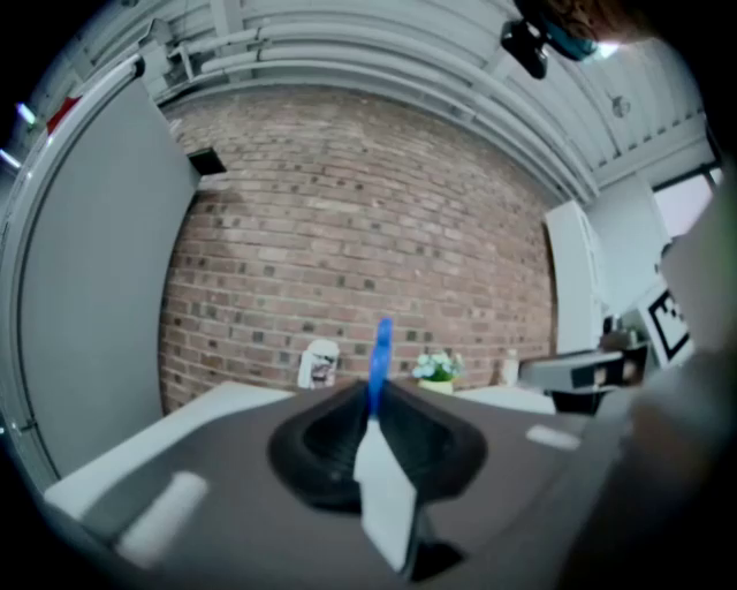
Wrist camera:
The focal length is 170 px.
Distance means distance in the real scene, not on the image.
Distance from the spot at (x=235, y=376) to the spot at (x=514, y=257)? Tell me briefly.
Estimated: 57 inches.
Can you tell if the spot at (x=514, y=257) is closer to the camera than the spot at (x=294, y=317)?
No
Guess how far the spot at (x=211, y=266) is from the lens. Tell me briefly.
The camera is 20 inches from the spot at (x=211, y=266).
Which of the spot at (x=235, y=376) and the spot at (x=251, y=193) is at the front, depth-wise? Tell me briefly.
The spot at (x=235, y=376), by the look of it.
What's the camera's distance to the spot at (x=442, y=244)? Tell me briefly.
Looks like 28 inches.
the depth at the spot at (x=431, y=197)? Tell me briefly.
That's 29 inches.
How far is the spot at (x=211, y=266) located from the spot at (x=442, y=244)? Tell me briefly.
The distance is about 37 inches.
